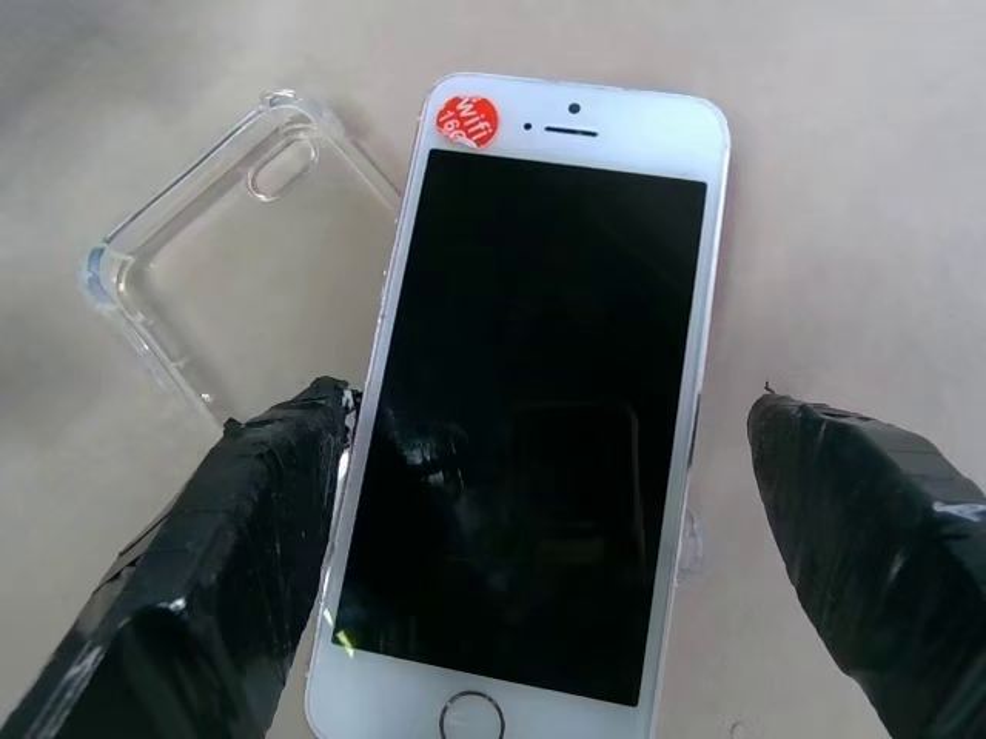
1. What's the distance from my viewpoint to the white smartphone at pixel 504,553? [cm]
9.9 centimeters
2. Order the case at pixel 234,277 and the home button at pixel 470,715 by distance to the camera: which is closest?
the home button
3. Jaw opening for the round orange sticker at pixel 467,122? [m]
0.011 meters
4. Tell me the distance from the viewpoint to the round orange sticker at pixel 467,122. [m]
0.110 meters
